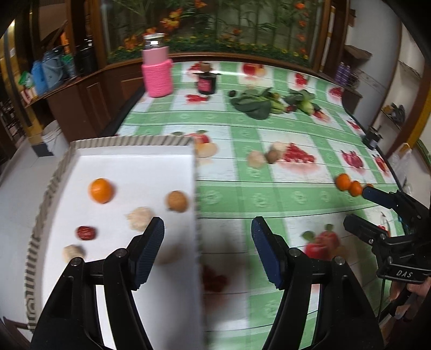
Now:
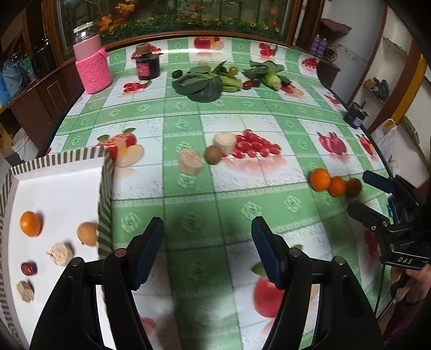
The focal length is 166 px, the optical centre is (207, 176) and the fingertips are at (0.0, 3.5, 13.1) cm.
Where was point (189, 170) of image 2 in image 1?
[255, 165]
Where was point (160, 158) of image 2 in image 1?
[232, 155]
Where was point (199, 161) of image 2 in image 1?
[261, 160]
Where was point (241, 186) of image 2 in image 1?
[290, 180]
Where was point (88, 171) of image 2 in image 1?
[170, 156]
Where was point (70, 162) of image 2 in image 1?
[153, 145]
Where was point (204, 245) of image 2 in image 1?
[269, 216]
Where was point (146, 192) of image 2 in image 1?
[224, 177]
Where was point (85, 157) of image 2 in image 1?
[171, 143]
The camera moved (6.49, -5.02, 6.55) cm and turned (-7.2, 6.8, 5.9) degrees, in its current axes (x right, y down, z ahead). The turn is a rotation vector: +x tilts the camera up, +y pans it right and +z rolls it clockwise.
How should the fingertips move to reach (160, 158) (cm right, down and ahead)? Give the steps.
Same point in image 1: (232, 155)
Lens distortion: small
With the camera's turn undone = (232, 155) rotated by (7.2, -6.8, -5.9) degrees = (209, 132)
Shift in x = 209 - 160 = 49 px
Pixels from centre = 209 - 207 = 2 px
Depth = (focal length × move right - pixels from centre × move ahead) / shift = (166 × 6.49 - 2 × 6.55) / 49 = (1077.34 - 13.1) / 49 = 1064.24 / 49 = 21.7 cm
Right of the camera ≈ -6.4 cm
Down from the camera ≈ -2.4 cm
Offset = (right, down, depth) - fingertips = (-6.4, -2.4, 21.7) - (0.0, 3.5, 13.1) = (-6.4, -5.9, 8.6) cm
If I closed now, would that point be between the fingertips? no
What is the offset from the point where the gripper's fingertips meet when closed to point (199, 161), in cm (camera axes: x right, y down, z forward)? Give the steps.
Same point in image 1: (261, 160)
Lens distortion: too large to triangulate
Depth by eye ≈ 19.5 cm
Right of the camera = (x - centre x) × depth / focal length = (199 - 207) × 19.5 / 166 = -0.9 cm
Down from the camera = (y - centre y) × depth / focal length = (161 - 176) × 19.5 / 166 = -1.8 cm
Offset = (right, down, depth) - fingertips = (-0.9, -1.8, 19.5) - (0.0, 3.5, 13.1) = (-0.9, -5.3, 6.4) cm
If I closed now, would that point be between the fingertips? no
